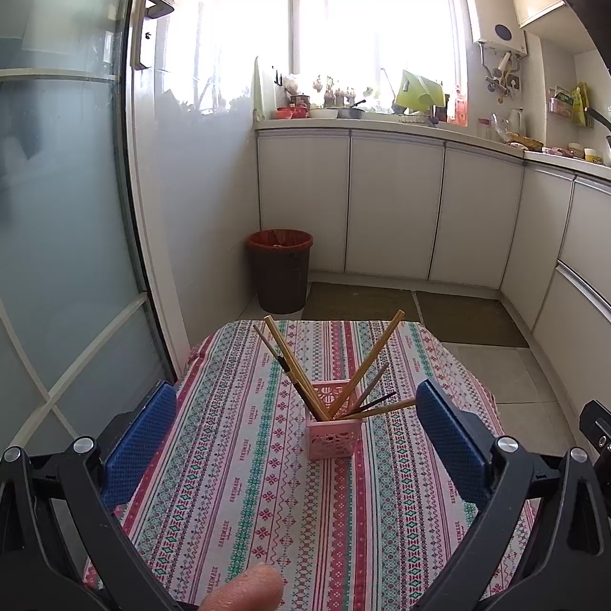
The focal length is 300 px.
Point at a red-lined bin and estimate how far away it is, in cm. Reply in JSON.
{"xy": [280, 269], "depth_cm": 113.4}
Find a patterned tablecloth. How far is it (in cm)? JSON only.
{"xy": [250, 468], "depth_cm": 38.3}
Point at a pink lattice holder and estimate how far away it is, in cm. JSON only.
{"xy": [332, 433], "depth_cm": 35.9}
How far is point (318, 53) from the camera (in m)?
1.355
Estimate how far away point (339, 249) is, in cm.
133.1
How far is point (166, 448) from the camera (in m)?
0.400
